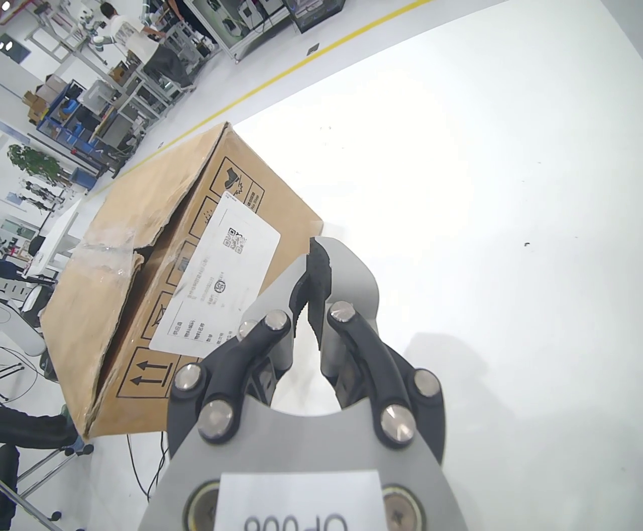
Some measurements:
The depth of the surface at column 340, row 178 is 330 mm.
The box seen at column 151, row 242 sits 160 mm from the camera.
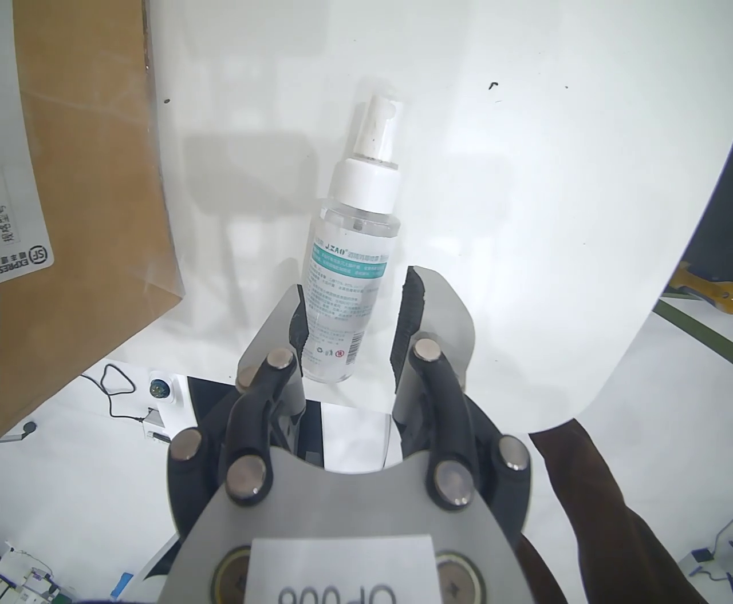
The depth of the surface at column 114, row 389 is 1135 mm.
The surface at column 349, row 131 sits 131 mm from the camera.
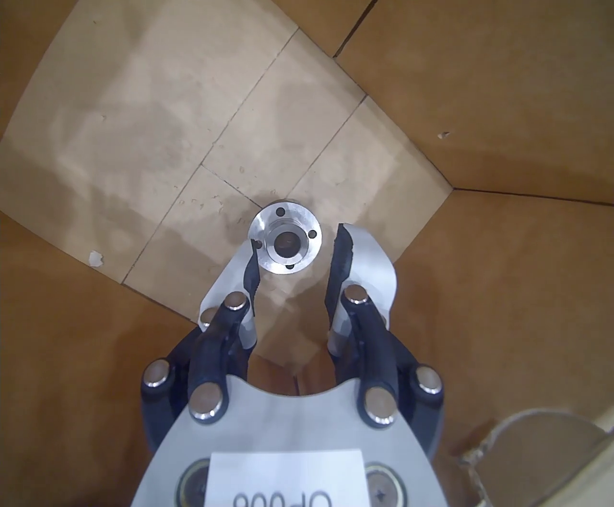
The depth of the round metal flange seen at column 286, row 243 is 169 mm.
The surface at column 194, row 274 sits 176 mm from the camera.
